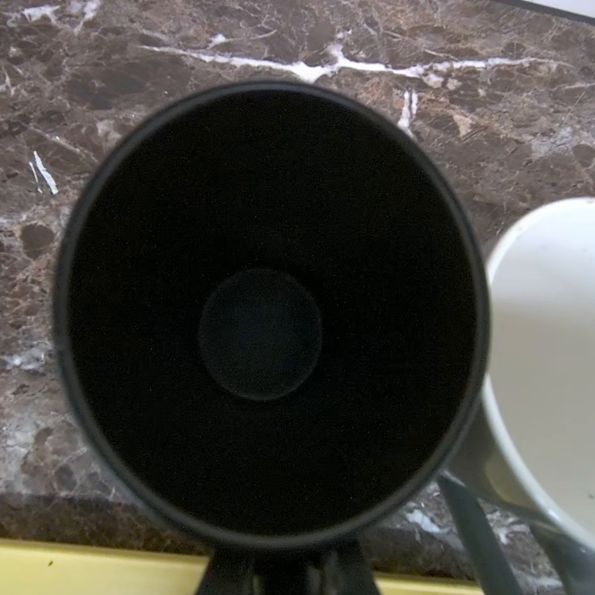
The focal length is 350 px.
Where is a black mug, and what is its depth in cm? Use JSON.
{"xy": [273, 306], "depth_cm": 15.2}
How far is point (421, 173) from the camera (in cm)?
7.9
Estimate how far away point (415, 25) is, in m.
0.239
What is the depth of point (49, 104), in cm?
19.2
